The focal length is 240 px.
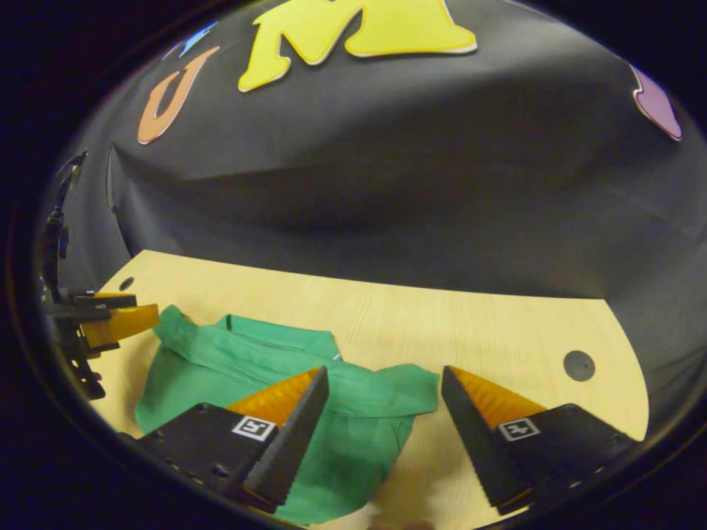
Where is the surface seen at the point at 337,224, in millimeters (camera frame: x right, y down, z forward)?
(-23, -63, 324)

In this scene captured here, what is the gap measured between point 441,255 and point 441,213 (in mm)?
69

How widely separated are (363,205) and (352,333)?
0.582 feet

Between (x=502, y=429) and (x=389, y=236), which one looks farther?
(x=389, y=236)

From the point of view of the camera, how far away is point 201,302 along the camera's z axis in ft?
1.004

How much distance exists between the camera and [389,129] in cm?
21.8

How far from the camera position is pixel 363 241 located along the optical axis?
327 mm

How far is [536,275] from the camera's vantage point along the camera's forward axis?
0.854 ft

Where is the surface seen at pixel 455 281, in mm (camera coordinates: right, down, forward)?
(146, 27, 315)

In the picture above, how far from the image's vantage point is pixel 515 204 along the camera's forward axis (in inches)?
8.64

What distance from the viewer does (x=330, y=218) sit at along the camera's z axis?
1.050ft

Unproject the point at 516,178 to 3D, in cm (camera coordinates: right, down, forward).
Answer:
(17.7, -11.3, 20.0)

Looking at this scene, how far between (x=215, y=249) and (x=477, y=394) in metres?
0.540

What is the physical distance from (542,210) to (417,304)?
21.0 centimetres

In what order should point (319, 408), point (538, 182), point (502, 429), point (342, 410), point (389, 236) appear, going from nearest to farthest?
point (502, 429)
point (319, 408)
point (342, 410)
point (538, 182)
point (389, 236)

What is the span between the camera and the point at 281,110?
0.782 feet

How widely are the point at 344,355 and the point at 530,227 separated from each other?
0.915 feet

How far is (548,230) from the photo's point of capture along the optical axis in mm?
218

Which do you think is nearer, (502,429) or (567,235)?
(502,429)

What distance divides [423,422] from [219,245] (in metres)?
0.500

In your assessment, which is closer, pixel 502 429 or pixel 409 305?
pixel 502 429

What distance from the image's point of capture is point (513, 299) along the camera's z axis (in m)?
0.272

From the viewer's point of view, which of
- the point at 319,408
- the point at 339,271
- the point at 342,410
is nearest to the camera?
the point at 319,408
